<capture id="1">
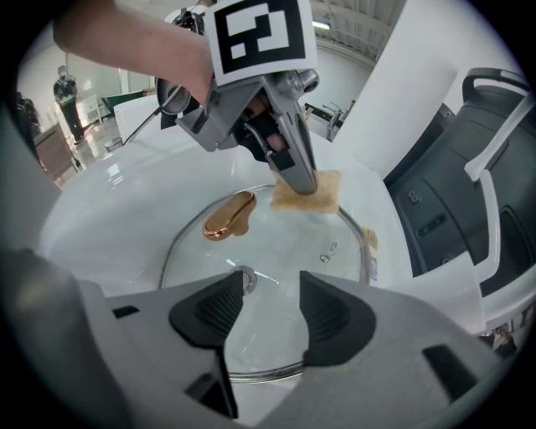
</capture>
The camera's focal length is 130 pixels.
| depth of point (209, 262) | 21.3 cm. |
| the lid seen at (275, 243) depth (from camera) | 24.3 cm. |
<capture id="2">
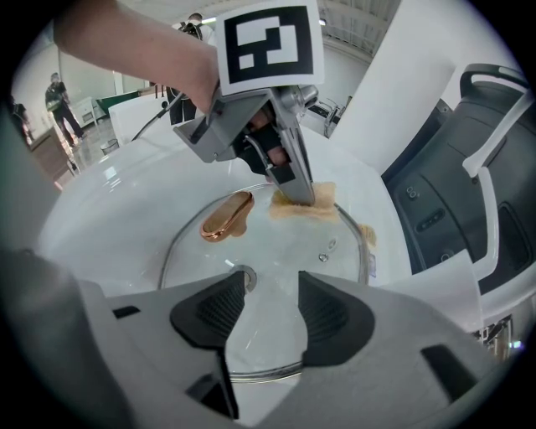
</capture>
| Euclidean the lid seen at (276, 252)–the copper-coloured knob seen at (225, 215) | 14.3 cm. |
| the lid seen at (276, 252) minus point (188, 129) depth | 12.0 cm. |
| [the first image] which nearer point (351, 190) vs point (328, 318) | Point (328, 318). |
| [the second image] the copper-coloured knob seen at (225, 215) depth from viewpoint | 12.9 cm. |
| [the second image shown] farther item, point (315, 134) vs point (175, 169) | Point (315, 134). |
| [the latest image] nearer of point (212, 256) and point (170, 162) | Point (212, 256). |
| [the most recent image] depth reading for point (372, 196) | 24.9 cm. |
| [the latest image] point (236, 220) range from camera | 13.0 cm. |
